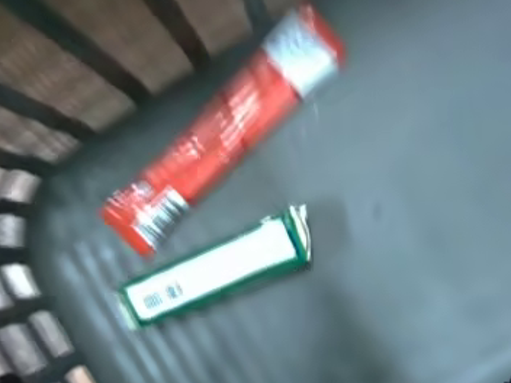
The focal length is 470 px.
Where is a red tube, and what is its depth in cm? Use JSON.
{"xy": [225, 131], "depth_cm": 24.5}
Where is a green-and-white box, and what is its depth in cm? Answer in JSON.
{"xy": [217, 266], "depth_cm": 22.7}
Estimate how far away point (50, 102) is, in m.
0.206
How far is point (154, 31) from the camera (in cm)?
20.1
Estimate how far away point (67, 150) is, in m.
0.249
